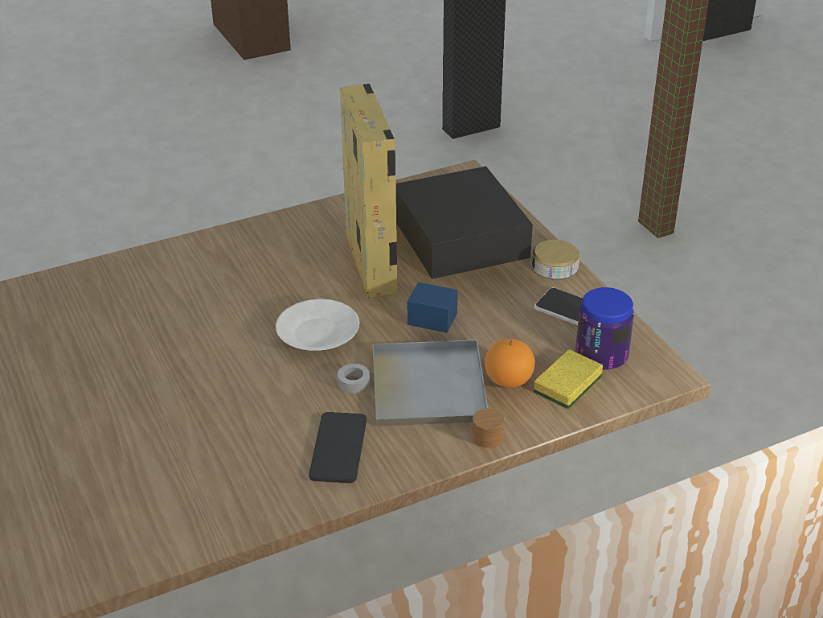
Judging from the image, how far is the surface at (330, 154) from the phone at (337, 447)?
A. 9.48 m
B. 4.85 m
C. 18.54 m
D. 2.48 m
D.
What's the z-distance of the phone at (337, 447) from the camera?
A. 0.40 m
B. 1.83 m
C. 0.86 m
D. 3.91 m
B.
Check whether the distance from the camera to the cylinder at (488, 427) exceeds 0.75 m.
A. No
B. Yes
B.
